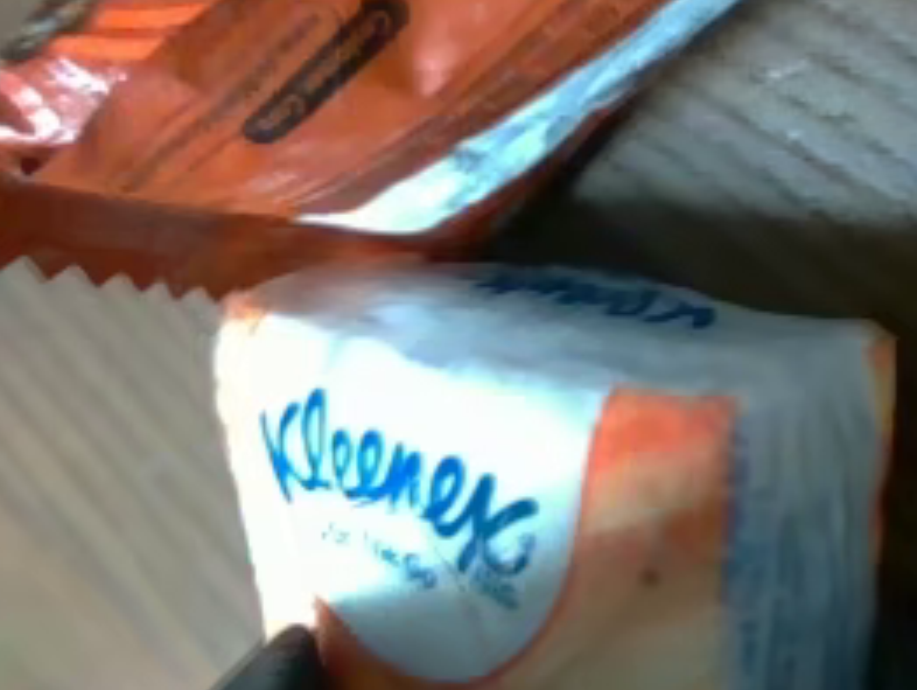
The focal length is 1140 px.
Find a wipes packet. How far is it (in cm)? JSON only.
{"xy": [561, 453], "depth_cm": 7.4}
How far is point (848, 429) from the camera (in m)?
0.080
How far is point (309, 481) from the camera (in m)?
0.087
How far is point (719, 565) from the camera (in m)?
0.073
